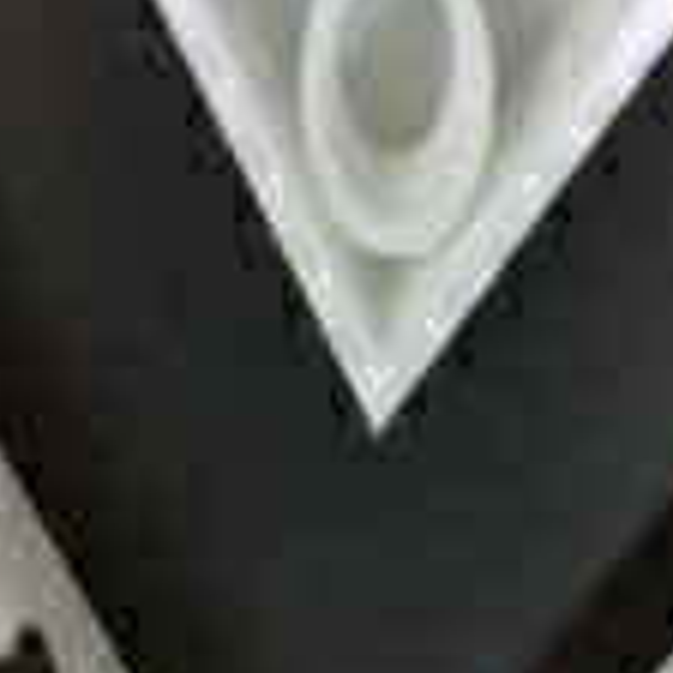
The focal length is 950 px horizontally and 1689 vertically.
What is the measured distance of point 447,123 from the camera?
0.173 meters

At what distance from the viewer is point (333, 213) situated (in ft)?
0.530

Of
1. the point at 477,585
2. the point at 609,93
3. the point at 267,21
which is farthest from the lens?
the point at 477,585

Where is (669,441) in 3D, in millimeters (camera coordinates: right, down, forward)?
(71, 13, 199)

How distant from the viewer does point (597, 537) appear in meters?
0.204

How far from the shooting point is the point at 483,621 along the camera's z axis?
0.684ft

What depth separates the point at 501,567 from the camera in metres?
0.206

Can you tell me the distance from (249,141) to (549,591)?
0.092m

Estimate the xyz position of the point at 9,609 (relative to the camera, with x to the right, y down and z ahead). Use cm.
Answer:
(-6.1, 2.8, 18.4)

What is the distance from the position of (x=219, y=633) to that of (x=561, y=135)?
9.9 centimetres

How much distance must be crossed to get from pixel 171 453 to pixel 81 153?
0.040m

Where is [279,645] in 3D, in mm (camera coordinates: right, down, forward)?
(-12, 38, 211)

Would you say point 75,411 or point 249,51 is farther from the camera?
point 75,411

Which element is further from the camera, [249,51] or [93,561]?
[93,561]

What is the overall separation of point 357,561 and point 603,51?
0.275 feet

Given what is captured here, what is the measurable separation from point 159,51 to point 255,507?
0.189 feet

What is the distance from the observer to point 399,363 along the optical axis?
0.543ft

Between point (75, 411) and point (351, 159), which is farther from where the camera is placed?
point (75, 411)

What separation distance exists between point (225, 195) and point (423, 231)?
4.7cm

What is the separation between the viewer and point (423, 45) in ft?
0.594

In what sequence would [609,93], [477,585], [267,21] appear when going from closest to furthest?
[609,93] → [267,21] → [477,585]

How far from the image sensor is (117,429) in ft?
0.659

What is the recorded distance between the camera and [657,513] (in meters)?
0.202
